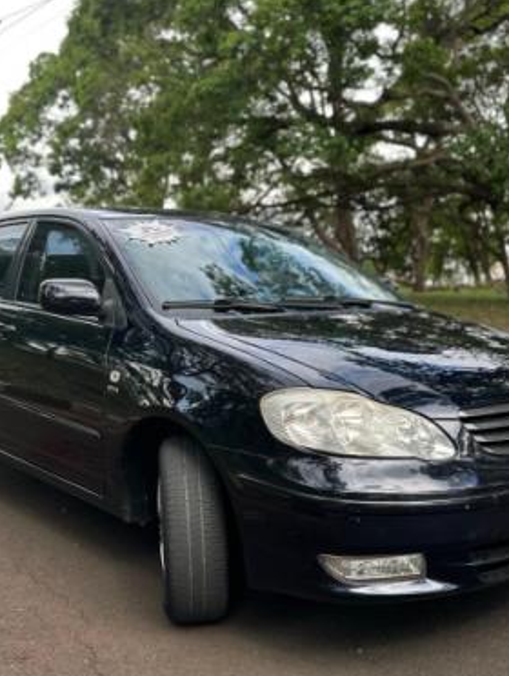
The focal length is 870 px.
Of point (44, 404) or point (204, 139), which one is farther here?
point (204, 139)

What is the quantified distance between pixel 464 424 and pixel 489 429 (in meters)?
0.11

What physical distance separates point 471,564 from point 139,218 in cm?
223

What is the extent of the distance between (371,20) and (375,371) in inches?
595

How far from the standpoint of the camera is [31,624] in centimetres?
319

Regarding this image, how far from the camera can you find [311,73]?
1820cm

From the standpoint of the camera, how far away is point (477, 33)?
21541 millimetres

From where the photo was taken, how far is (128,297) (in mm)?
3527

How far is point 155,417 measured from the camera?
3177 mm

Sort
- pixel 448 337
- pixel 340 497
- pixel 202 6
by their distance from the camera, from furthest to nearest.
pixel 202 6 → pixel 448 337 → pixel 340 497

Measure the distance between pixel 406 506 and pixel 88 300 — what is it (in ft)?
5.20

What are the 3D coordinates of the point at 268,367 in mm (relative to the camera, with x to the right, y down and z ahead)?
(46, 99, 2881)

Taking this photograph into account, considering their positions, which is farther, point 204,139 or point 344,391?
point 204,139

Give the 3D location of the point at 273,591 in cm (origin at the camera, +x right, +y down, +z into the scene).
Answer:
(6, 84, 289)

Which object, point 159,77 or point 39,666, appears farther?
point 159,77

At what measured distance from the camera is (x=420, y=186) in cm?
2190

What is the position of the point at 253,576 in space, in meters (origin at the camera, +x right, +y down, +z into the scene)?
(0.00, 0.80, 2.91)

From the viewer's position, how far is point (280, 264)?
4.13 m

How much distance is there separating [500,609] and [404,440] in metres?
0.93

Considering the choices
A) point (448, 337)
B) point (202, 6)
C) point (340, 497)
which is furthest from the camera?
point (202, 6)

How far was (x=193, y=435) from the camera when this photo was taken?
3.02 metres

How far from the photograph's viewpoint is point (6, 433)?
4238 millimetres

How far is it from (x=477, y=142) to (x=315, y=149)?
3259mm
